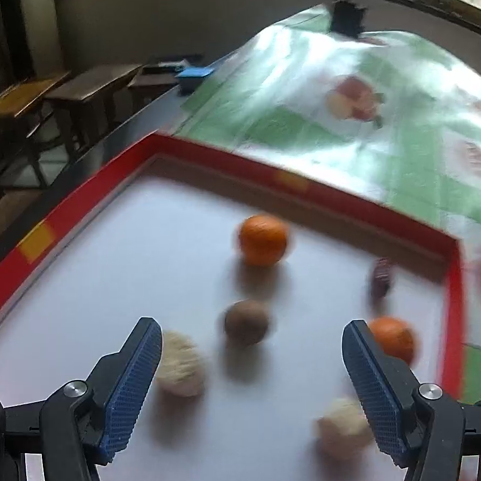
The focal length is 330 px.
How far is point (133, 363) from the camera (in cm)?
8.9
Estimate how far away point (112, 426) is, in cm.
6.8
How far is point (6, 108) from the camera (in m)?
0.992
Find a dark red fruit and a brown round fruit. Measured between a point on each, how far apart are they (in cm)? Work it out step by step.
Dark red fruit: at (381, 274), depth ~ 19.5 cm
Brown round fruit: at (247, 321), depth ~ 15.9 cm
Difference across the image ~ 8.5 cm
Depth difference = 19.5 - 15.9 = 3.6 cm
Total distance = sqrt(difference across the image**2 + depth difference**2) = sqrt(8.5**2 + 3.6**2) = 9.2 cm
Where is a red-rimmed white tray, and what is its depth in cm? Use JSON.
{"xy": [452, 304], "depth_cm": 18.4}
